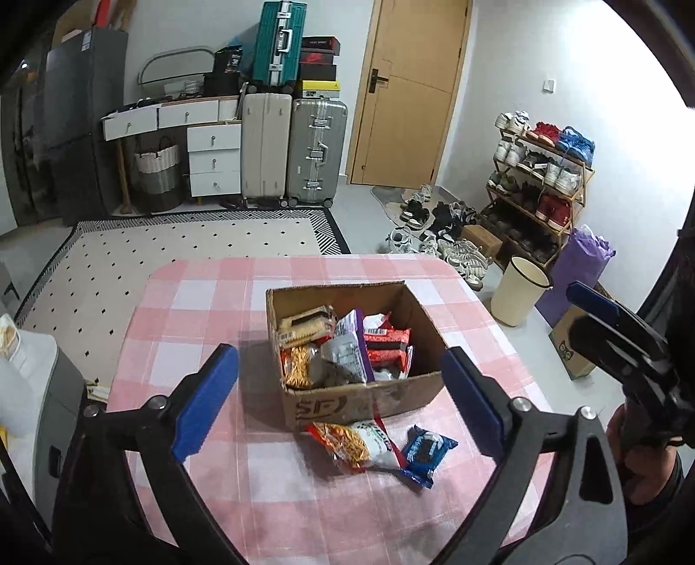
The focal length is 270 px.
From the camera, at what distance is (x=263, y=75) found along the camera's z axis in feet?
5.08

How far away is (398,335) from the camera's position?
389mm

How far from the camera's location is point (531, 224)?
1809 mm

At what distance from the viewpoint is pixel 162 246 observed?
62.58 inches

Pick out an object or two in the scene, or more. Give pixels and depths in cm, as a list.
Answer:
- cream bin [517, 296]: 133.8 cm
- pink checked tablecloth [196, 300]: 52.0 cm
- wooden door [413, 87]: 243.5 cm
- blue cookie packet [428, 452]: 31.3 cm
- cardboard box [417, 309]: 43.9 cm
- dotted rug [174, 244]: 164.3 cm

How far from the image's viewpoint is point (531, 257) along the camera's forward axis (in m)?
1.66

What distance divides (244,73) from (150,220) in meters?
1.44

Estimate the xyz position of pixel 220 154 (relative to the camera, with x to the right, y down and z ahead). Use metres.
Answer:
(-0.987, -0.974, 1.840)

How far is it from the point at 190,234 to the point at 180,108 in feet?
3.30

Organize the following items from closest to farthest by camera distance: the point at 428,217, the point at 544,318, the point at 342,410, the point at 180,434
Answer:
the point at 180,434 < the point at 342,410 < the point at 544,318 < the point at 428,217

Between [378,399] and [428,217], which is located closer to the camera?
[378,399]

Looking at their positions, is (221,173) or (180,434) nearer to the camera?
(180,434)

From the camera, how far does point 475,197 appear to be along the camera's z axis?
2642mm

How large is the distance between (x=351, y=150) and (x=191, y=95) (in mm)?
1851

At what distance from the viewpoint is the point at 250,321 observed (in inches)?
19.94

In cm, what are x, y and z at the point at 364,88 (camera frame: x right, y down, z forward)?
(23.9, -201.8, 235.6)

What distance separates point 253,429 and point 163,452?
34.6 centimetres

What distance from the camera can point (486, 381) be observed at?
0.09 meters
